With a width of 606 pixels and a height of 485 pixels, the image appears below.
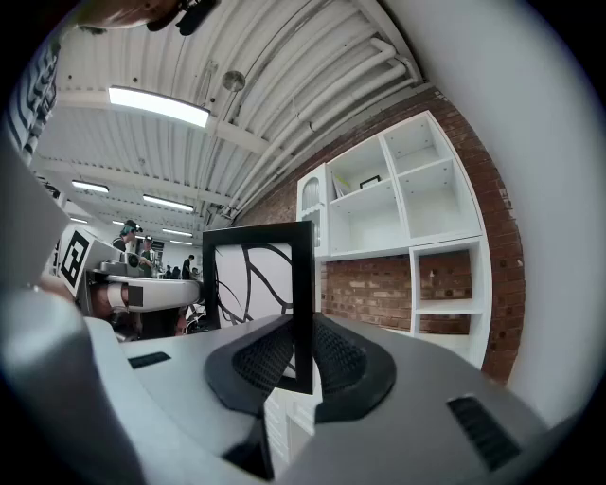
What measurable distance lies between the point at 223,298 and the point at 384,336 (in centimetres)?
13.5

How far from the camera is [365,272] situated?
2.959 feet

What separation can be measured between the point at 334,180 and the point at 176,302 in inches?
39.49

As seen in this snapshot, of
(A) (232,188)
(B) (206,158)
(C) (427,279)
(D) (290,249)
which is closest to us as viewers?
(D) (290,249)

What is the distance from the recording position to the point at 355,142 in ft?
3.70

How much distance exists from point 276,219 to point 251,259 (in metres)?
1.90

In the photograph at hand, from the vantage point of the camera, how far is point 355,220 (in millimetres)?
961

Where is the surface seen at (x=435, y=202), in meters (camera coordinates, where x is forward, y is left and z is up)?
(0.580, -0.689, 0.217)

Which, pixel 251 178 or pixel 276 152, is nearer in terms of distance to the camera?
pixel 276 152

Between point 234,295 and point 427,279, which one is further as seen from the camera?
point 427,279

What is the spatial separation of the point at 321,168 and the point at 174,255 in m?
4.78

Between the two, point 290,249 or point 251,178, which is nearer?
point 290,249

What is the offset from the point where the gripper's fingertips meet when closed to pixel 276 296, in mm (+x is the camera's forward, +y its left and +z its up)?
(8, 15, 8)

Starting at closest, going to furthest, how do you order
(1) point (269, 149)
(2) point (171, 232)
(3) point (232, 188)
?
(1) point (269, 149), (3) point (232, 188), (2) point (171, 232)

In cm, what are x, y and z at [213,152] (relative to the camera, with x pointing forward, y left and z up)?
(177.9, 139.5, 141.8)

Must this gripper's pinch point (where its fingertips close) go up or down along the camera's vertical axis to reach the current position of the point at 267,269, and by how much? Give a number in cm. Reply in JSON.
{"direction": "up", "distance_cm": 3.1}

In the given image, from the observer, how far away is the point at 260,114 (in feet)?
4.36

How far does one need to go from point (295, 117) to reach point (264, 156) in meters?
0.63

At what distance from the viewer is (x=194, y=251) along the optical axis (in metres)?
3.83

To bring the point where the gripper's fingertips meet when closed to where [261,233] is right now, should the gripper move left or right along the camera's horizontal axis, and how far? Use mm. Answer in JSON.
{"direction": "left", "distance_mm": 27}

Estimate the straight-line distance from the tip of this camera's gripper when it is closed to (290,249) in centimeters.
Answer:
4.9

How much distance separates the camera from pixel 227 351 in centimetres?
4.9

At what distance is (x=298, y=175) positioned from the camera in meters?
1.72

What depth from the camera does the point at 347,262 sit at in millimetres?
1023

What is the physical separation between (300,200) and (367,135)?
867 mm

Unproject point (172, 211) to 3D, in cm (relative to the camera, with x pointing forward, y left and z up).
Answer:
(300.5, 351.1, 85.5)

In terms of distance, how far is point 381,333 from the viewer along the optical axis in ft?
0.24
